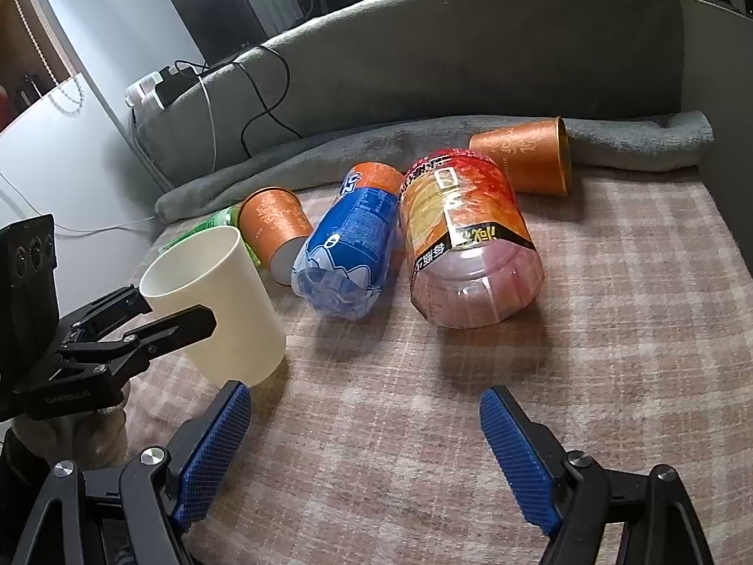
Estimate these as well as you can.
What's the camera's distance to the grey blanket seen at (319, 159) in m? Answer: 0.390 m
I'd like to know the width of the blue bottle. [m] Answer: 0.055 m
